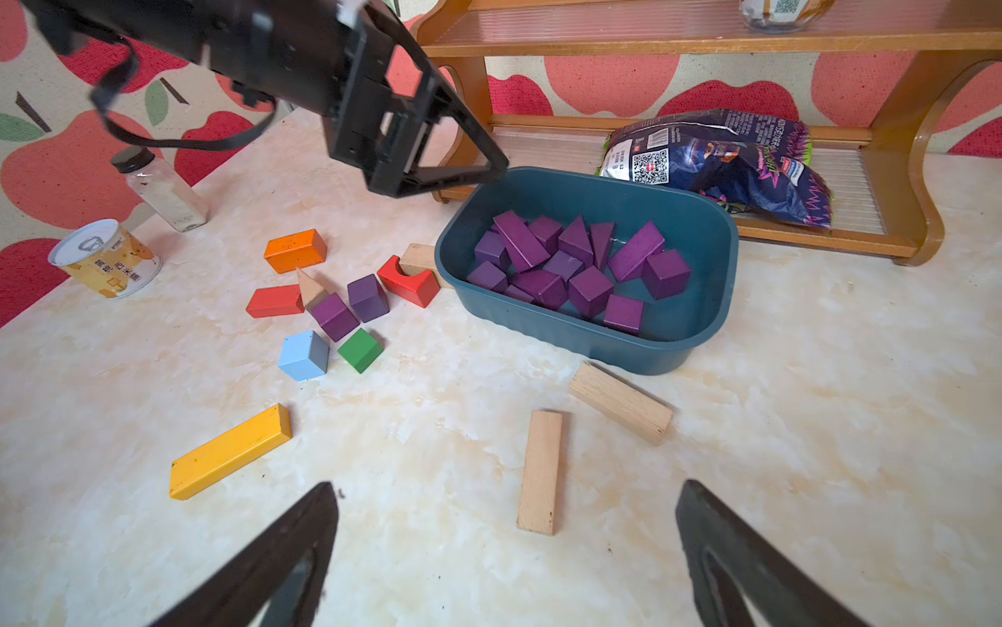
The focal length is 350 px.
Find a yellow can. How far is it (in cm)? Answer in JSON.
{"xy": [99, 253], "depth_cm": 41.9}
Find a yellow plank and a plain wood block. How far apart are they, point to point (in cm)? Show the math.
Yellow plank: pixel (252, 438), depth ≈ 29.7 cm
Plain wood block: pixel (617, 399), depth ≈ 27.3 cm
Gap in the image plane ≈ 30.4 cm
Depth gap = 29.7 − 27.3 = 2.4 cm
Straight-line distance = √(gap in the image plane² + depth gap²) = √(30.4² + 2.4²) = 30.5 cm
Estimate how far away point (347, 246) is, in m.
0.450
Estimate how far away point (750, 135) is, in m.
0.386
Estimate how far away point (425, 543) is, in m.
0.247
